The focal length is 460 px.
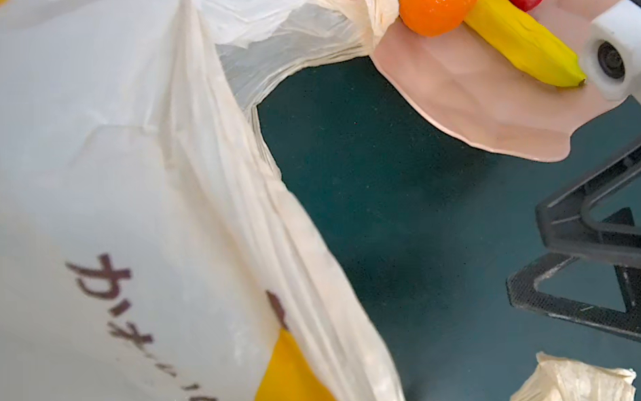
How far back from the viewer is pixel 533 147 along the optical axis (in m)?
0.294

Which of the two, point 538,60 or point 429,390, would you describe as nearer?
point 429,390

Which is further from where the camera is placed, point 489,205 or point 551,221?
point 489,205

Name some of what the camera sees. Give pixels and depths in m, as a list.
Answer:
- pink dish [472,112]: 0.324 m
- banana [508,27]: 0.331 m

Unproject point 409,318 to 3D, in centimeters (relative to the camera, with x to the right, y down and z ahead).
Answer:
(6.1, 7.5, 29.9)

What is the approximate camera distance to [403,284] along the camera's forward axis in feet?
0.992

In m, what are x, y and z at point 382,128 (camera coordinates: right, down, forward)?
(0.046, -0.046, 0.325)

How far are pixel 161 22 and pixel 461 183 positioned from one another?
0.266 meters

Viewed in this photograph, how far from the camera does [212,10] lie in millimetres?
107

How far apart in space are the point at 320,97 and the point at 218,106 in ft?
0.763

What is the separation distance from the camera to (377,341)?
73mm

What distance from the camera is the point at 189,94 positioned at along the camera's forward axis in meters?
0.096

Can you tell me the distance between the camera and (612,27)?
0.185m

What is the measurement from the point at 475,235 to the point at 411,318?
7.9 centimetres

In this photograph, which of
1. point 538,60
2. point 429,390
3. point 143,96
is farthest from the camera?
point 538,60

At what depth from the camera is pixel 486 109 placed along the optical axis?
1.093 ft

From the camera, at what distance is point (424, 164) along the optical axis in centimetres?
32.7
